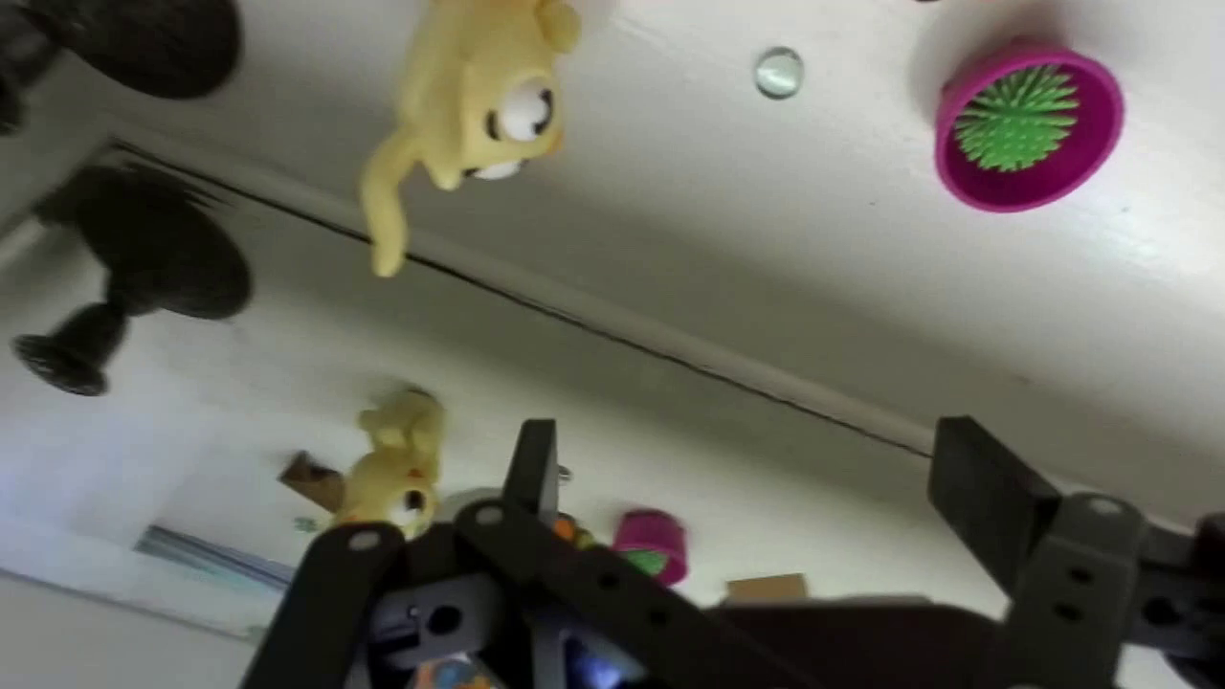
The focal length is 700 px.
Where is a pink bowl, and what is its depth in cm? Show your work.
Position in the image: (1001, 192)
Opposite edges: (988, 59), (1065, 194)
Apparent size = sqrt((1065 - 988)^2 + (194 - 59)^2) = 155 px
Actual size: about 5.8 cm
Depth = focal length * actual size / apparent size = 700 * 5.8 / 155 = 26.2 cm
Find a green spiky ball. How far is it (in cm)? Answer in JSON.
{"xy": [1014, 122], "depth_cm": 24.9}
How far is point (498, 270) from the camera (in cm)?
38.1
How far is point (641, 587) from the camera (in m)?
0.09
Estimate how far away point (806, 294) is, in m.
0.36
